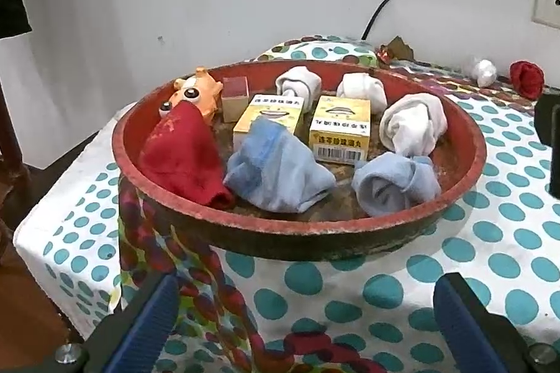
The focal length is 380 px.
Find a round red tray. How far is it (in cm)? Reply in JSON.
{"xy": [367, 231], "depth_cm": 20.5}
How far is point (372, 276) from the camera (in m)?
0.226
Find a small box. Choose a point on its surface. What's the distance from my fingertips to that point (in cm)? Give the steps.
Where the fingertips would meet: at (304, 267), depth ≈ 13.1 cm
Small box: at (340, 124), depth ≈ 33.3 cm
Ahead = object depth - fingertip depth = 33.3 - 13.1 = 20.2 cm
Right of the fingertips ≈ 3.2 cm
Down from the fingertips ≈ -7.3 cm
Total distance = sqrt(ahead^2 + right^2 + down^2) = sqrt(20.2^2 + 3.2^2 + (-7.3)^2) = 21.7 cm
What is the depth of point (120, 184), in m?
0.324
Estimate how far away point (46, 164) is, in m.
1.182
